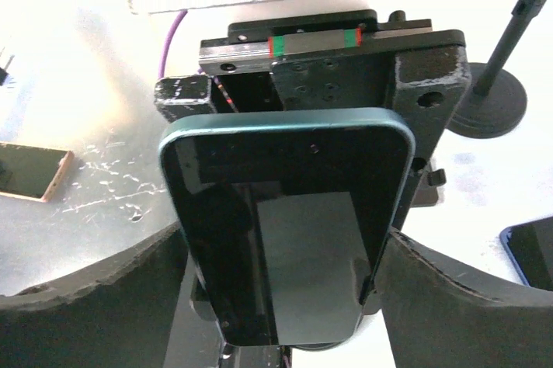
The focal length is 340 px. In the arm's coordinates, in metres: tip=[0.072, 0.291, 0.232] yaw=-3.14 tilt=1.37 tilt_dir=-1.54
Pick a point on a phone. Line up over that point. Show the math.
Phone: pixel (286, 178)
Where the gripper would land: (311, 304)
Gap right in the picture ≈ 0.011 m, ignoring height (the point only appears left of the landing spot because of the viewpoint)
Gap up in the picture ≈ -0.006 m, ignoring height (the point only appears above the landing spot because of the viewpoint)
Picture right, in the arm's axes = (cos(yaw), sin(yaw)) = (cos(-3.14), sin(-3.14)) = (-1.000, -0.002)
Picture up, in the arm's axes = (-sin(yaw), cos(yaw)) = (0.002, -1.000)
Move = gap right · picture right + gap up · picture up = 0.011 · (-1.000, -0.002) + (-0.006) · (0.002, -1.000) = (-0.011, 0.006) m
New position = tip + move = (0.072, 0.291) + (-0.011, 0.006) = (0.061, 0.297) m
Length of the move = √((-0.011)² + 0.006²) = 0.013 m
Lined up to begin with (within 0.02 m)? 0.013 < 0.02, so yes
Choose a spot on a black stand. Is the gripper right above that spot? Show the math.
Black stand: pixel (489, 112)
Where the gripper would land: (311, 304)
Gap right in the picture ≈ 0.226 m
Gap up in the picture ≈ 0.212 m
Picture right, in the arm's axes = (cos(yaw), sin(yaw)) = (cos(-3.14), sin(-3.14)) = (-1.000, -0.002)
Picture up, in the arm's axes = (-sin(yaw), cos(yaw)) = (0.002, -1.000)
Move = gap right · picture right + gap up · picture up = 0.226 · (-1.000, -0.002) + 0.212 · (0.002, -1.000) = (-0.226, -0.212) m
New position = tip + move = (0.072, 0.291) + (-0.226, -0.212) = (-0.154, 0.079) m
Length of the move = √((-0.226)² + (-0.212)²) = 0.310 m
Lined up (within 0.02 m)? 0.310 ≥ 0.02, so no
